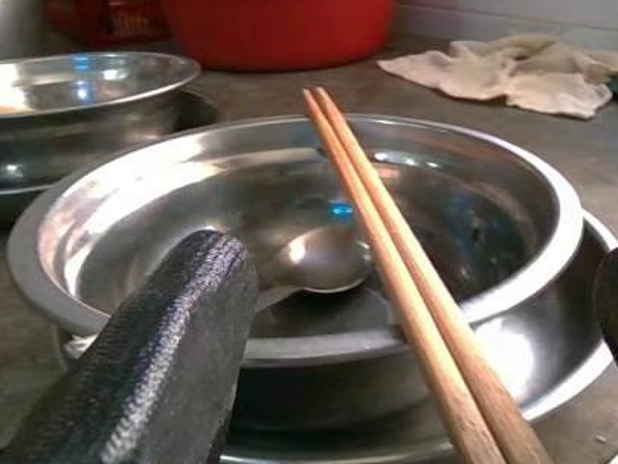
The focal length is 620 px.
As the crow flies, the spoon at (318,258) to pixel (14,96) is 24.8 centimeters.
The 3D distance between pixel (179,330) and pixel (313,170) comes to 18.6 centimeters.
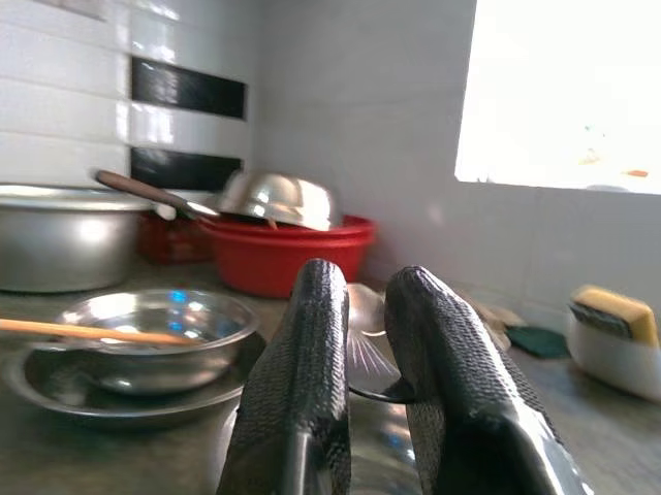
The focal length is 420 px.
As the crow flies, pixel (324,361) to pixel (95,384) is 28.7 centimeters.
The 3D distance between pixel (297,374) and pixel (151,191) comes to 48.8 centimeters.
